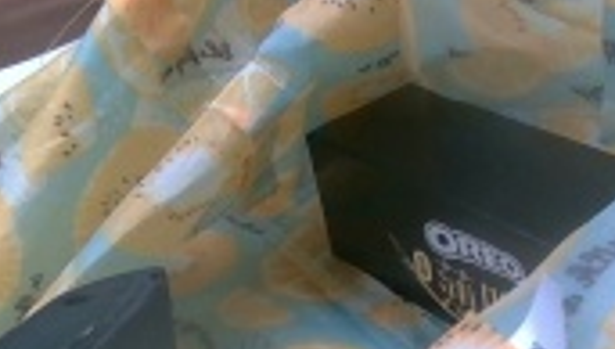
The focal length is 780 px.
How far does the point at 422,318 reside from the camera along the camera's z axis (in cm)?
25.1

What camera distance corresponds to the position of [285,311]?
0.273 m

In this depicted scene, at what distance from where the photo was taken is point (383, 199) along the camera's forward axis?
24.9 cm

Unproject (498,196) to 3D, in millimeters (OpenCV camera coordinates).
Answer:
(52, 6, 207)

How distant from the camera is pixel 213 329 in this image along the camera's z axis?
27.3 centimetres

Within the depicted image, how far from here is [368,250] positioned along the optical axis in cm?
27.1

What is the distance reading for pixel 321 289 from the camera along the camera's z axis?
28.2 centimetres

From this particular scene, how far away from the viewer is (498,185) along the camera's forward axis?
20.8cm

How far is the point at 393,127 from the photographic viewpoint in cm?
24.3

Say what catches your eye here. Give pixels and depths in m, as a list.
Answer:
- black Oreo box (469, 221): 0.215 m
